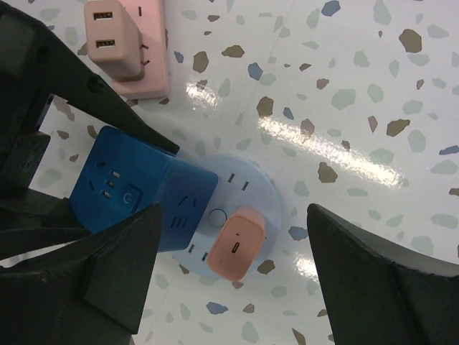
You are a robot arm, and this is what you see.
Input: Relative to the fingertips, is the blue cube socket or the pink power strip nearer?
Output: the blue cube socket
